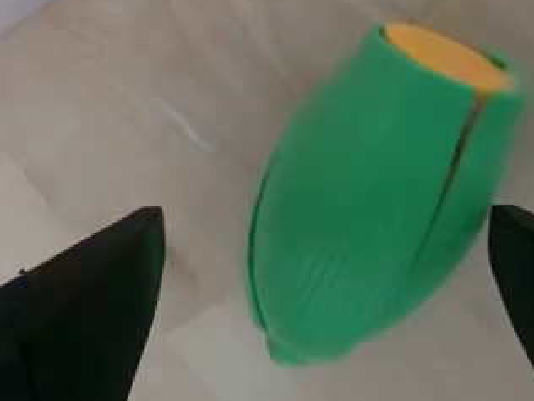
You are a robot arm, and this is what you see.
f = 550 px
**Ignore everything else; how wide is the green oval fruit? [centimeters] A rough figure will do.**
5

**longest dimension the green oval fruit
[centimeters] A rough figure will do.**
8

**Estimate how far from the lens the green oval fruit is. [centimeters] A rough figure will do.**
11

